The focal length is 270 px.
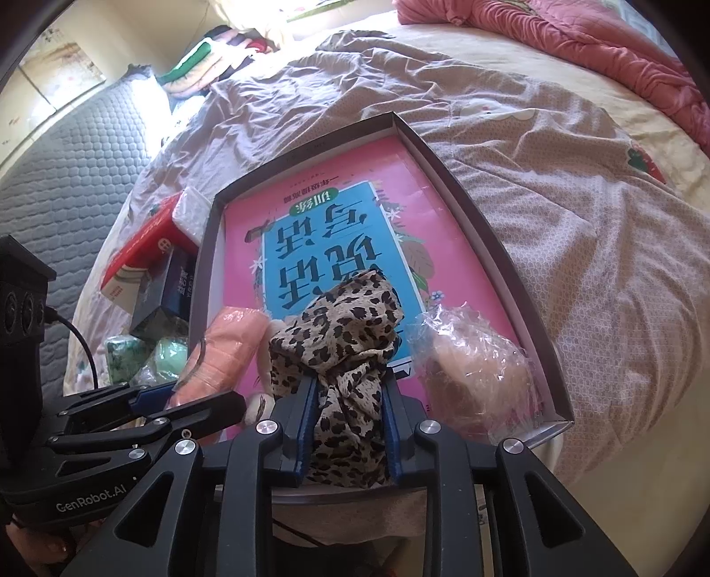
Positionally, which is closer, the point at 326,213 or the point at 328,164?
the point at 326,213

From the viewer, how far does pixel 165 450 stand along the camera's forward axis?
0.080 m

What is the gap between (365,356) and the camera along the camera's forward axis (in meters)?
0.108

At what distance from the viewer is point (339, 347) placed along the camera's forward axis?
0.354 ft

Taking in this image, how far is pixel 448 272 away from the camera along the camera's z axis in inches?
6.75

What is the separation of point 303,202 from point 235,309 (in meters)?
0.141

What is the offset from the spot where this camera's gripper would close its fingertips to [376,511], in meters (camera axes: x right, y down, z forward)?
(0.016, 0.092, 0.005)

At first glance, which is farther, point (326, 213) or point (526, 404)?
point (326, 213)

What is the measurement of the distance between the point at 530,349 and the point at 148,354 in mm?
334

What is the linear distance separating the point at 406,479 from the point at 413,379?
0.091m

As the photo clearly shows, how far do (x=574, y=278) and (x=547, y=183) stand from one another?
90 mm

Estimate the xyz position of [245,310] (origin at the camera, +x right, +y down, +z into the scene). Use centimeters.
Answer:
(-6.2, 0.4, 15.6)

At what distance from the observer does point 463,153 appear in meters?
0.210

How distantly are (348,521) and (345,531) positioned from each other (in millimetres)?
14

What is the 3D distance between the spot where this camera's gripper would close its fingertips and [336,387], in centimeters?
2.7

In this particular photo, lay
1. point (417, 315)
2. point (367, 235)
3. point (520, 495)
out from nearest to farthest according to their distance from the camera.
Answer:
point (520, 495)
point (417, 315)
point (367, 235)

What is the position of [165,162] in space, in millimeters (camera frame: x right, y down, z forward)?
(-489, -375, 534)

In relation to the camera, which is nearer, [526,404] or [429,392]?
[526,404]

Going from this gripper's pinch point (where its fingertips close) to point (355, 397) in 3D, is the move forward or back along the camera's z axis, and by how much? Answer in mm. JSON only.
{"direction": "back", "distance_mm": 31}

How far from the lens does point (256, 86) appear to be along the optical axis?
53.6 cm

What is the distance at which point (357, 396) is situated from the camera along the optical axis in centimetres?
9.9

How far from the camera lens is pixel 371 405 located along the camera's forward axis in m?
0.099

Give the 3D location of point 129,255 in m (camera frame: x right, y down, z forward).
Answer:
(-0.243, -0.054, 0.228)

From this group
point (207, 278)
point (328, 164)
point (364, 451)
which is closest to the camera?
point (364, 451)

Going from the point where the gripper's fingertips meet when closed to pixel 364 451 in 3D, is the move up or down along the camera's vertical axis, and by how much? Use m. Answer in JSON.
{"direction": "down", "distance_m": 0.020}

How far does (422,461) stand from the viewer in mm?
66

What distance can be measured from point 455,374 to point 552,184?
185mm
